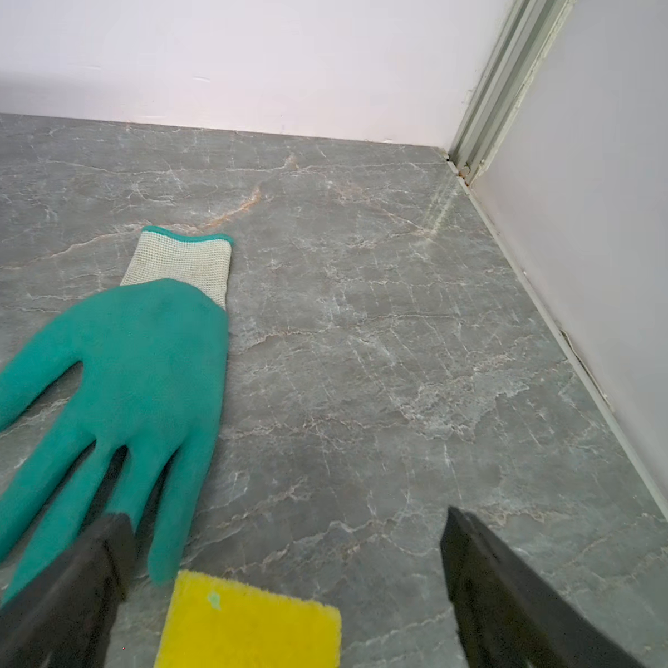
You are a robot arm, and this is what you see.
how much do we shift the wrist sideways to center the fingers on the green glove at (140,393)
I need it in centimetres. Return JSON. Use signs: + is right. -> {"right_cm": -7}
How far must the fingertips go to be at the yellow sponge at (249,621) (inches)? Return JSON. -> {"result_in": 3}
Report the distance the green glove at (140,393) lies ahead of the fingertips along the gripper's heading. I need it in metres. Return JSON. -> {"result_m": 0.09}
